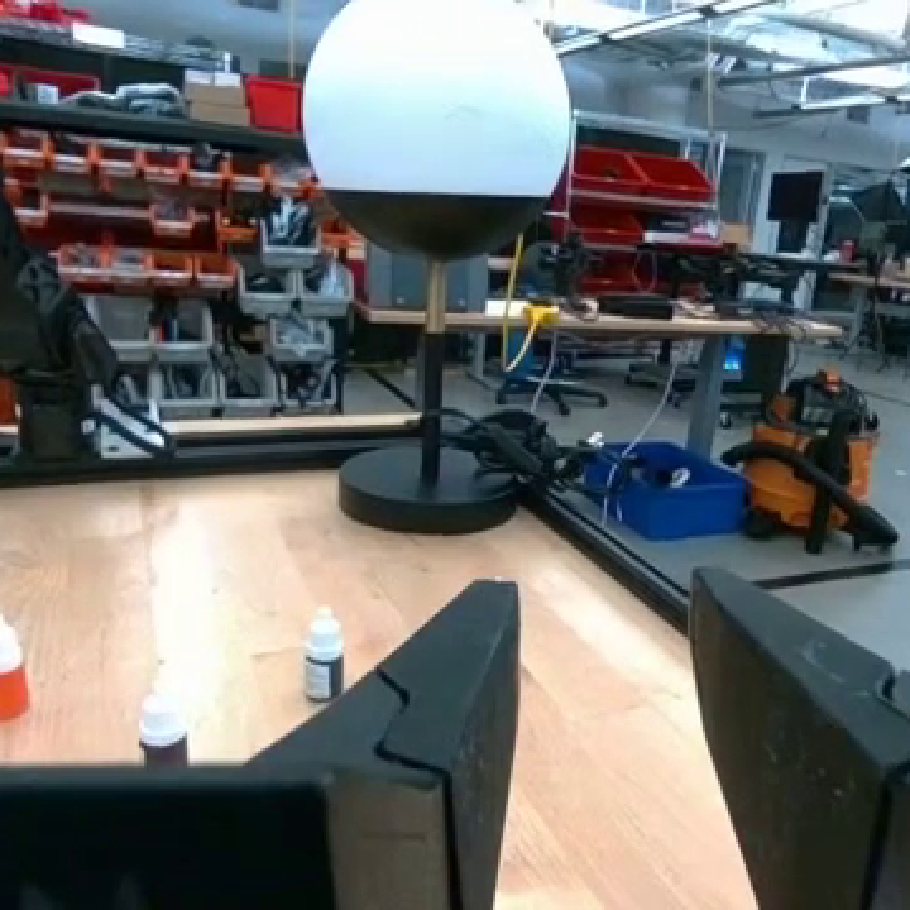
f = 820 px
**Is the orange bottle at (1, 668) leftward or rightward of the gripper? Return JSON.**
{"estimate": "left"}

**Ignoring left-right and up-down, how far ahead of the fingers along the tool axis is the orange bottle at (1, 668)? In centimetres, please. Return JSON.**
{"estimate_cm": 22.5}

